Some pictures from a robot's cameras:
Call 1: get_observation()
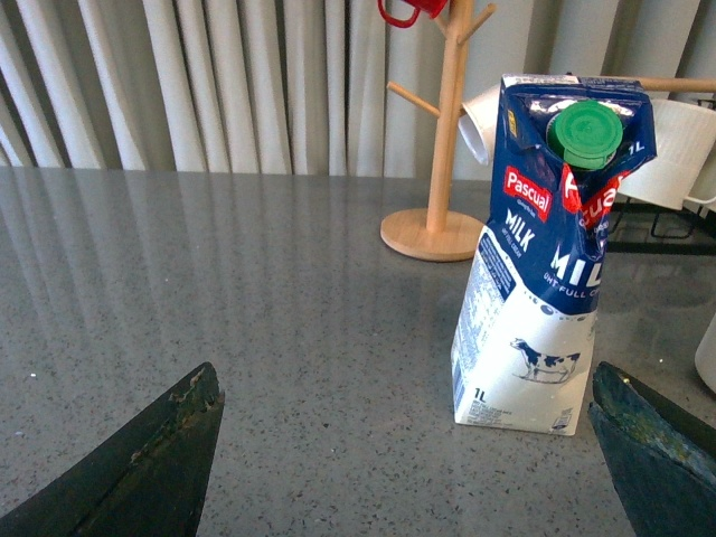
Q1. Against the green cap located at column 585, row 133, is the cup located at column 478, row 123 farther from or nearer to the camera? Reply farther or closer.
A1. Farther.

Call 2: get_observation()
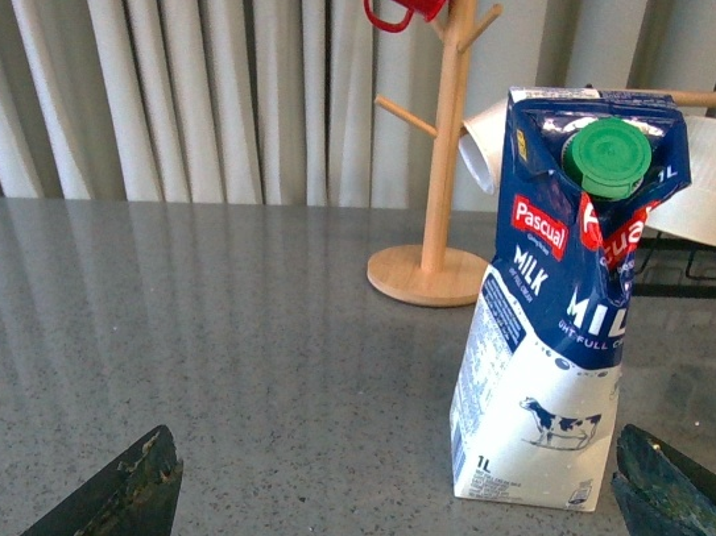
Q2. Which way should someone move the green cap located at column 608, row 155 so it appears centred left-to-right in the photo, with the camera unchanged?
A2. Left.

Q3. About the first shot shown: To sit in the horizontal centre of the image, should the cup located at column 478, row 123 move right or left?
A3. Left.

